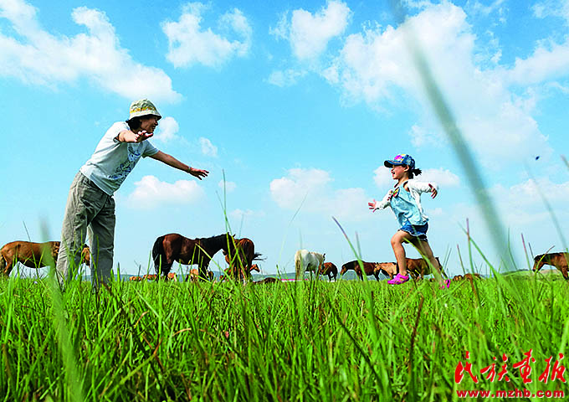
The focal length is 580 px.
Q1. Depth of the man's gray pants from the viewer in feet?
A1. 16.9 feet

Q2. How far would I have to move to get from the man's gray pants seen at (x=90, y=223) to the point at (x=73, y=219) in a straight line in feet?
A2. 1.2 feet

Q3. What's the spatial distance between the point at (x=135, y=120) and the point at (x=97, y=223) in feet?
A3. 3.2 feet

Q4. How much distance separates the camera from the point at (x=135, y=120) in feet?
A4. 17.2 feet

